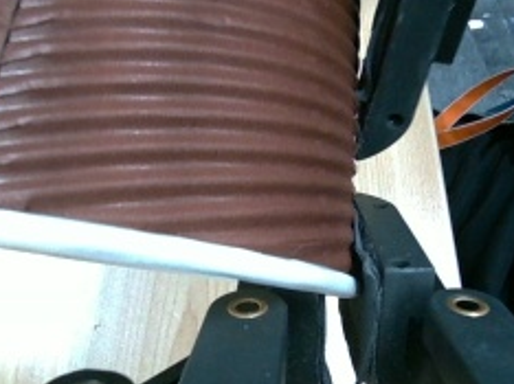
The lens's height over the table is 0.201m.
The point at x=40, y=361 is 0.000m above the table.
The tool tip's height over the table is 0.098m.
